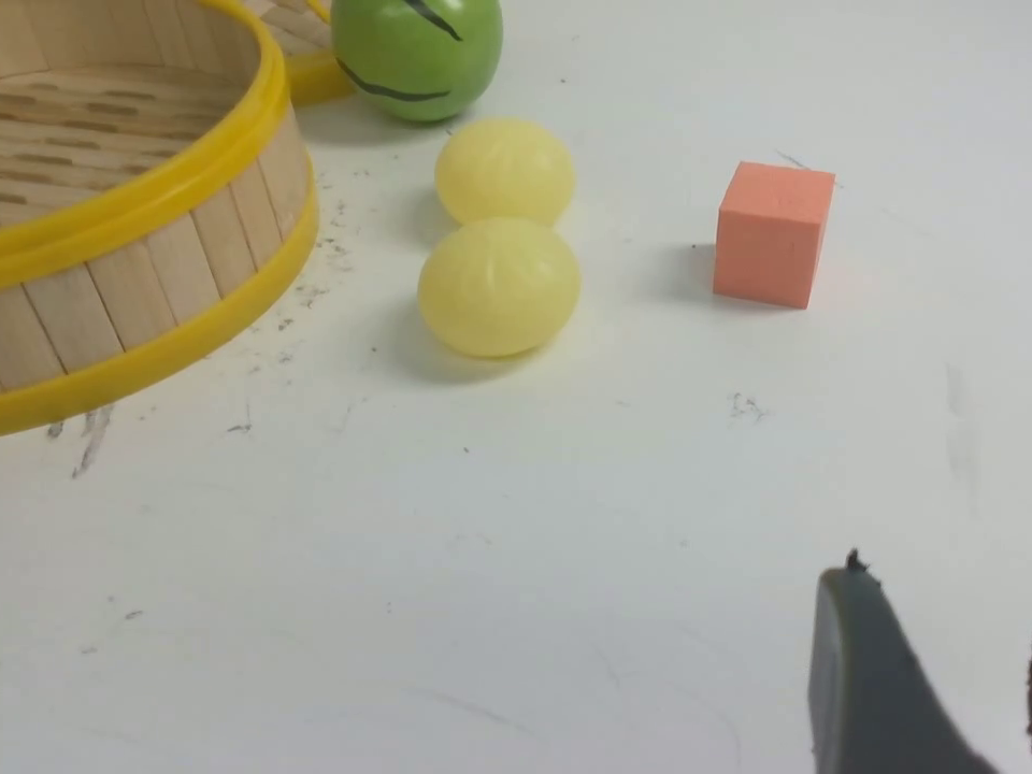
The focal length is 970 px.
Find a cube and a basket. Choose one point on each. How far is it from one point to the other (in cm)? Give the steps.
Cube: pixel (771, 224), depth: about 33.4 cm
Basket: pixel (92, 213), depth: about 29.3 cm
Gap in the image plane: about 21.1 cm
Depth gap = 33.4 - 29.3 = 4.1 cm
Total distance = sqrt(gap in the image plane^2 + depth gap^2) = sqrt(21.1^2 + 4.1^2) = 21.5 cm
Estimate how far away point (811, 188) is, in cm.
34.2
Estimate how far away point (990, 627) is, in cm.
25.6
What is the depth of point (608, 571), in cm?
27.4
